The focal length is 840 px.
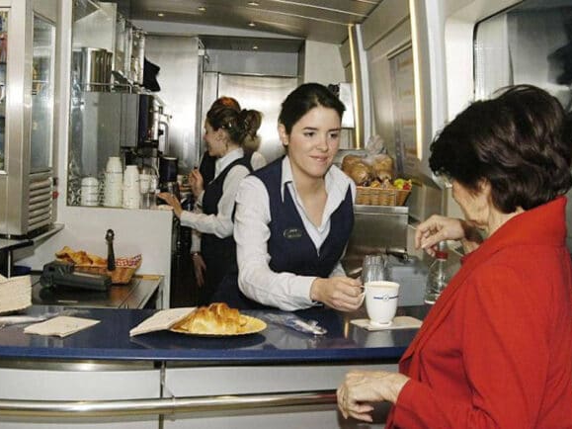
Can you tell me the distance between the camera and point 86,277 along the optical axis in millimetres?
4230

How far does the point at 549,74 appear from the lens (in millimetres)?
3012

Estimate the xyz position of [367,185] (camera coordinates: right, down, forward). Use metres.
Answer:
(0.47, -0.17, 4.85)

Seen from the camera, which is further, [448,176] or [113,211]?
[113,211]

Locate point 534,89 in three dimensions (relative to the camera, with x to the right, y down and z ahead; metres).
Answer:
(0.56, -0.28, 1.89)

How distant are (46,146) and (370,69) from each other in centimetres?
338

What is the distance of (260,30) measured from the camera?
10.1 metres

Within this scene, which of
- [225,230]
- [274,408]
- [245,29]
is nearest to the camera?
[274,408]

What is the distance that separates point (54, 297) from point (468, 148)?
115 inches

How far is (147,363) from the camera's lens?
7.87 feet

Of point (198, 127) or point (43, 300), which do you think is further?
point (198, 127)

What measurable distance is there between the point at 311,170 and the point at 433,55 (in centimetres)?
161

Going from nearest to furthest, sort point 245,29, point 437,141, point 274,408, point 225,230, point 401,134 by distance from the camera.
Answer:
point 437,141 < point 274,408 < point 225,230 < point 401,134 < point 245,29

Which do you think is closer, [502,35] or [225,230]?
[502,35]

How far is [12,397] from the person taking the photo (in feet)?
7.87

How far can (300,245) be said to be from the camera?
3201 mm

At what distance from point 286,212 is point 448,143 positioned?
132cm

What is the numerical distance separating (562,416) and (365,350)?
0.67 m

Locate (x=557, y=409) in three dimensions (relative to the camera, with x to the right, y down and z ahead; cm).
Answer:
(60, 43, 187)

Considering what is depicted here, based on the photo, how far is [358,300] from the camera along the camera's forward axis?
2.53 metres

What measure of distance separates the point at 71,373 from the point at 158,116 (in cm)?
508

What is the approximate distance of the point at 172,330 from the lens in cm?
248

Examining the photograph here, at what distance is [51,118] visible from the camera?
17.4 feet
